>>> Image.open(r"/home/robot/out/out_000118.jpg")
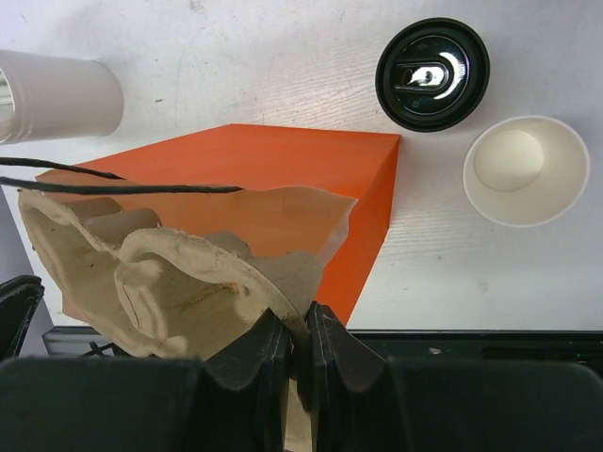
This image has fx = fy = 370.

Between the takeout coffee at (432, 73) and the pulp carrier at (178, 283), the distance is 24.8 centimeters.
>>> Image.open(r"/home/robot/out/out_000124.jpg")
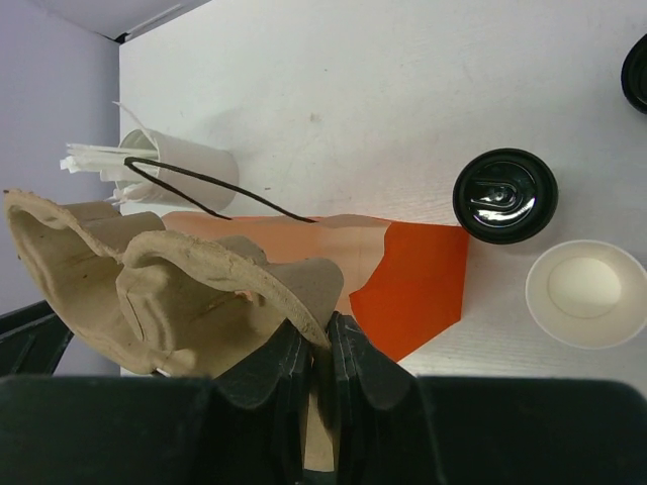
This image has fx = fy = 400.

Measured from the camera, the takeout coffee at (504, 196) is 35.1 centimeters away.
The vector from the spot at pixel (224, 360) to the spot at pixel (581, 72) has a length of 44.8 centimeters.
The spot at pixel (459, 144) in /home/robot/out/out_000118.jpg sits 38.8 centimeters from the camera.
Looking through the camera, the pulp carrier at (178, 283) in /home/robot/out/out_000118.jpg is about 16.3 centimeters away.
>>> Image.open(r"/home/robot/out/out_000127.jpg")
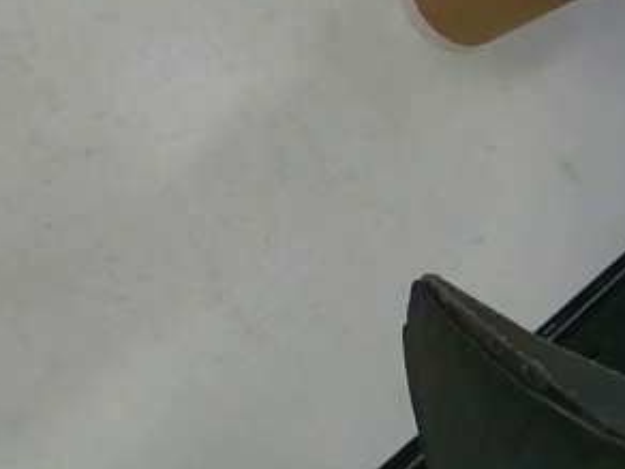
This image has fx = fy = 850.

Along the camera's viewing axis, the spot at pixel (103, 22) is 39.3 centimeters out.
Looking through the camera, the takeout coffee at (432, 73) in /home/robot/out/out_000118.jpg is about 28.9 centimeters away.
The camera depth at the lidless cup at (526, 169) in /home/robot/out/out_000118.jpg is 35.8 centimeters.
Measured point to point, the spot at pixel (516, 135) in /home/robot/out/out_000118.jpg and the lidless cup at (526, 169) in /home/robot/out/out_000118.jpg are 3.6 centimeters apart.
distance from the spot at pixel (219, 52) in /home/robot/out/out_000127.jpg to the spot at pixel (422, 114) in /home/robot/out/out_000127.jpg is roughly 12.3 centimeters
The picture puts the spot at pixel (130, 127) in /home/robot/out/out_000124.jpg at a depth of 81.1 centimeters.
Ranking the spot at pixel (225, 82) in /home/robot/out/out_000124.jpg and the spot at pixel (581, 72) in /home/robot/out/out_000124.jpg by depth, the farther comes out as the spot at pixel (225, 82) in /home/robot/out/out_000124.jpg.
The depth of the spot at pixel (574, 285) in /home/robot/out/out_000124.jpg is 39.2 centimeters.
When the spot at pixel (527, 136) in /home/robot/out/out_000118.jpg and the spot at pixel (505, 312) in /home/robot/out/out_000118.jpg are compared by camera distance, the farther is the spot at pixel (505, 312) in /home/robot/out/out_000118.jpg.
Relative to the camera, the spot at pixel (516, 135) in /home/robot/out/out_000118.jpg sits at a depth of 35.2 centimeters.
